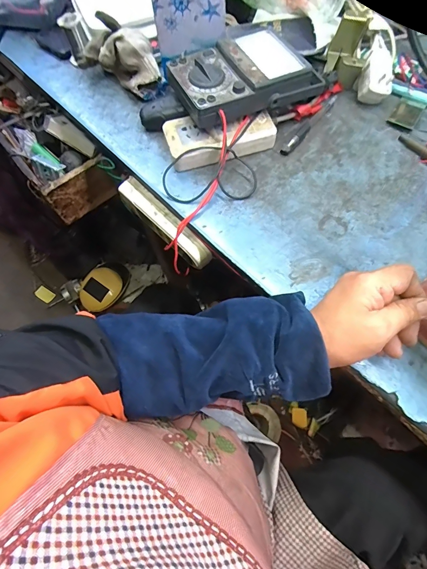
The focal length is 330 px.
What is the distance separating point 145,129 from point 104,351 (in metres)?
0.361

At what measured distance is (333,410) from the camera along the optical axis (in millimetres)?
1067

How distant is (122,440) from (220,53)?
487 mm

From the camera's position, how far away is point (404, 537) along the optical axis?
38.3 centimetres

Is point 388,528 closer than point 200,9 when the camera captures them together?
Yes

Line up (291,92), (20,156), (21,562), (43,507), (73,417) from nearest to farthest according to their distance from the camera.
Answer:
(21,562), (43,507), (73,417), (291,92), (20,156)

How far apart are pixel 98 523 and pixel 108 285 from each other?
1012mm

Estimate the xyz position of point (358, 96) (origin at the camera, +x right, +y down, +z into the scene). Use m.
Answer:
(0.218, -0.282, 0.496)

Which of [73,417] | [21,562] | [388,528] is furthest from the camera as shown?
[388,528]

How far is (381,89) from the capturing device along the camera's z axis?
0.476 meters

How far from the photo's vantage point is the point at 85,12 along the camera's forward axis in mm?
590

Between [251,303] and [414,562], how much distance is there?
108.0 centimetres

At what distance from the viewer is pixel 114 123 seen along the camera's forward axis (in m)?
0.510

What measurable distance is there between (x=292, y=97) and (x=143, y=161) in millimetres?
225

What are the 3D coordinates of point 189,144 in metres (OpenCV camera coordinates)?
(-0.033, -0.191, 0.449)

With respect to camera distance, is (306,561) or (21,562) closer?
(21,562)

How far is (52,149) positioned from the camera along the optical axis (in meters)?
0.615

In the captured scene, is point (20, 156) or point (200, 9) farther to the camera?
point (20, 156)

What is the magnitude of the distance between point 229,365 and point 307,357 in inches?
2.81

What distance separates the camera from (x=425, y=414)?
13.12 inches

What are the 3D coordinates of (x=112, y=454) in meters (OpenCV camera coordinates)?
(-0.069, 0.116, 0.226)

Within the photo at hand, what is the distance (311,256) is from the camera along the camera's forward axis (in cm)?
41.0

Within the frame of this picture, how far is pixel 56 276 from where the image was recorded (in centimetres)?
128.1
